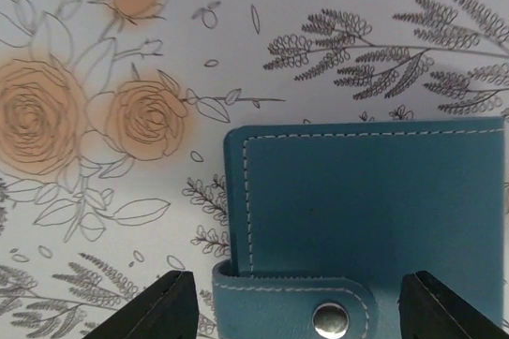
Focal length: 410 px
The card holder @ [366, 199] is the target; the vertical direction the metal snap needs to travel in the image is up.
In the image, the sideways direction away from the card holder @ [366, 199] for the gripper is left.
